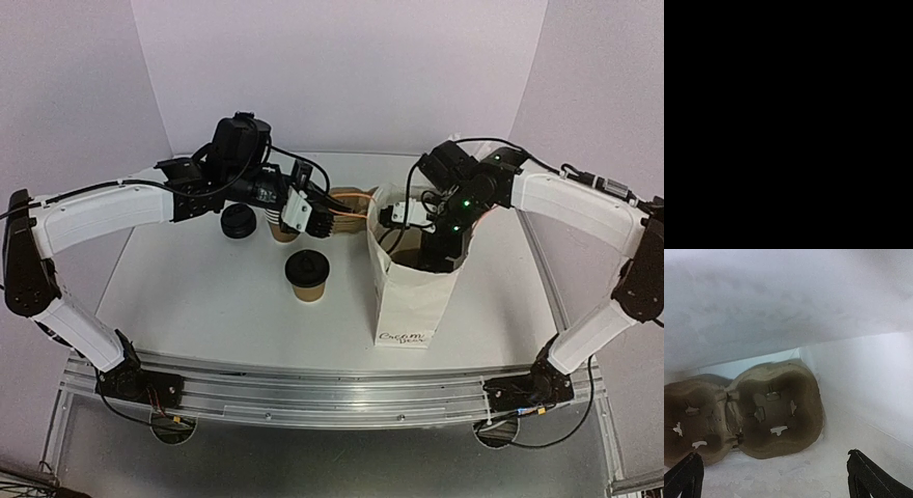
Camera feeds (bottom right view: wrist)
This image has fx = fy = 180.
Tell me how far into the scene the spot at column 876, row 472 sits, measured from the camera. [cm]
I'd say 6.9cm.
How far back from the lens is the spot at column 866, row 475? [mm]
The depth is 72mm.
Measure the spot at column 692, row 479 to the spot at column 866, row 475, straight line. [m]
Around 0.090m.
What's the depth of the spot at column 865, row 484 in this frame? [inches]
That's 2.9in.
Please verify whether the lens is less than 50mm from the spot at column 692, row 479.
nope
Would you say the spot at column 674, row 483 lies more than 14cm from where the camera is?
nope
